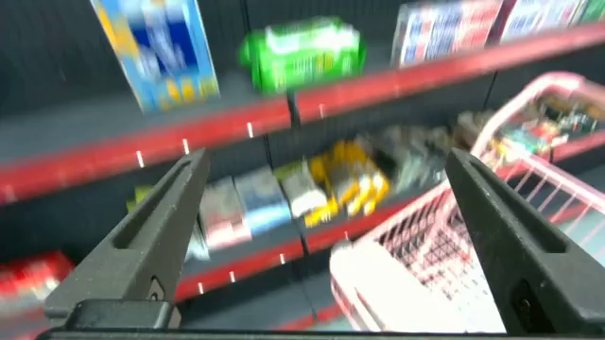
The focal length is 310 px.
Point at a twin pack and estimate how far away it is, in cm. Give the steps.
Position in the image: (152, 27)
Opposite edges: (118, 57), (204, 34)
Apparent size = √((204 - 118)² + (57 - 34)²) = 89 px
Actual size ≈ 13.4 cm
Depth = focal length · actual size / apparent size = 310 · 13.4 / 89 = 46.7 cm
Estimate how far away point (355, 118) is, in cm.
97.5
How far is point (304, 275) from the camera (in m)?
1.100
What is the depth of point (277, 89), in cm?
53.6
